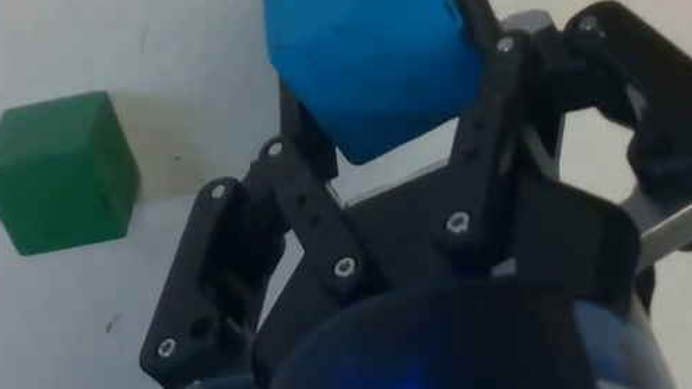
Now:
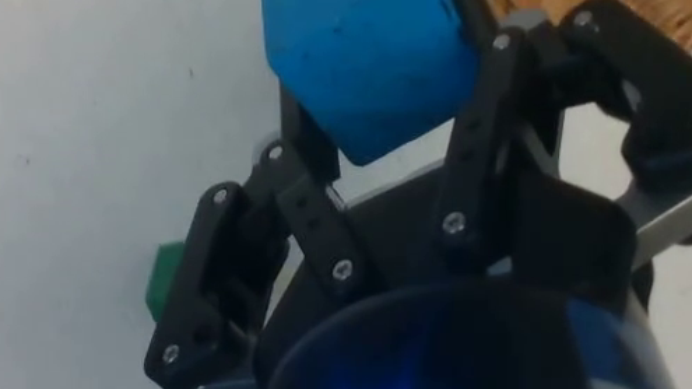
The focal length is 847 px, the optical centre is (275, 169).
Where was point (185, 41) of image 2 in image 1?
out of view
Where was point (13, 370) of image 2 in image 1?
out of view
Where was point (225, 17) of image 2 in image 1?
out of view
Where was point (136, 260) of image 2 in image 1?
out of view
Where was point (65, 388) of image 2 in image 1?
out of view
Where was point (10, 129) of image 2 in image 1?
out of view
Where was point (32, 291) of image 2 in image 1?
out of view
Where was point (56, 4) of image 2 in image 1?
out of view
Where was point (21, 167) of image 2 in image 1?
out of view
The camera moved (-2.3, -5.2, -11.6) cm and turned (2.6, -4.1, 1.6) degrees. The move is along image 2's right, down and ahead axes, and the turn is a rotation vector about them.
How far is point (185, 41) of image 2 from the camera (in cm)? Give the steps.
Match in image 1: out of view, so can't triangulate
Estimated depth ≈ 44.8 cm
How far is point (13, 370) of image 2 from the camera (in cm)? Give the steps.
Match in image 1: out of view, so can't triangulate
Estimated depth ≈ 58.2 cm
